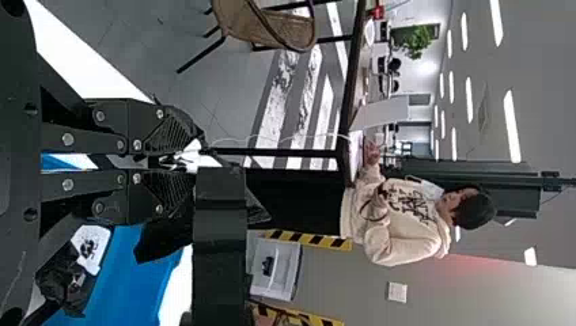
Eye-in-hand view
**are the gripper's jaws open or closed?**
closed, or nearly so

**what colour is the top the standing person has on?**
cream

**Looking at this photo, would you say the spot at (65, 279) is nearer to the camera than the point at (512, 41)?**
yes

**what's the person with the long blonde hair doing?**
the person in view has dark hair, not blonde, and is standing with their hands in front of them.

